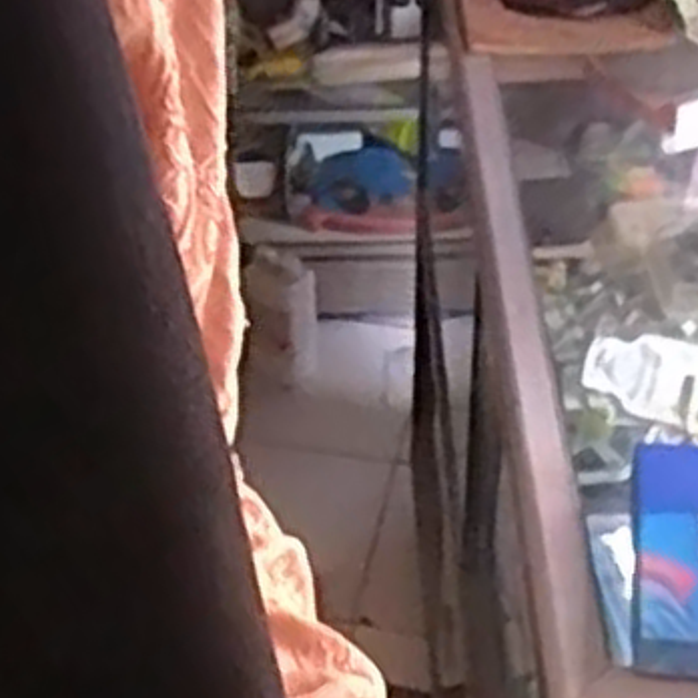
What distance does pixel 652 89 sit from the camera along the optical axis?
3.882 ft

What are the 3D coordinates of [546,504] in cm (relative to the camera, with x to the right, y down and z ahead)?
(10.2, 8.0, 71.2)

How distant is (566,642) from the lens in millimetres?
639

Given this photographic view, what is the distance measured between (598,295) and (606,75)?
239 millimetres

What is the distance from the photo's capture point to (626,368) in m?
1.009

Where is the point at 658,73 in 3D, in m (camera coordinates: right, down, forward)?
(0.262, -0.232, 1.189)

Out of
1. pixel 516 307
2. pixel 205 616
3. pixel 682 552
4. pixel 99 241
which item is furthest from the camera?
pixel 516 307

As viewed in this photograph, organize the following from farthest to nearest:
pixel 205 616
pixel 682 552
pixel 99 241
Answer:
1. pixel 682 552
2. pixel 205 616
3. pixel 99 241

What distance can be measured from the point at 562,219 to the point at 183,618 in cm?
100.5

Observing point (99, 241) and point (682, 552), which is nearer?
point (99, 241)

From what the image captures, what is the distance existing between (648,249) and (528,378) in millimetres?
366

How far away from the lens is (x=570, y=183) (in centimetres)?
119.1

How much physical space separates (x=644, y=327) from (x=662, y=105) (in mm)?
229

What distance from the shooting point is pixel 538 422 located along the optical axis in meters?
0.751

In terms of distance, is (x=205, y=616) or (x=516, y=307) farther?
(x=516, y=307)

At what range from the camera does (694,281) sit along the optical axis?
1054mm

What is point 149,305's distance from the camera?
169 mm

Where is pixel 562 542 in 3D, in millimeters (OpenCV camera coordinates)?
(107, 97, 691)

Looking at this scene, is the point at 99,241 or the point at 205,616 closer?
the point at 99,241

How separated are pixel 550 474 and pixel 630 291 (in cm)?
38.1

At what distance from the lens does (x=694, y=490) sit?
2.228 ft

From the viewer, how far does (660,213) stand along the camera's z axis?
44.61 inches

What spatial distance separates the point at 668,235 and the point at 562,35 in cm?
17.8
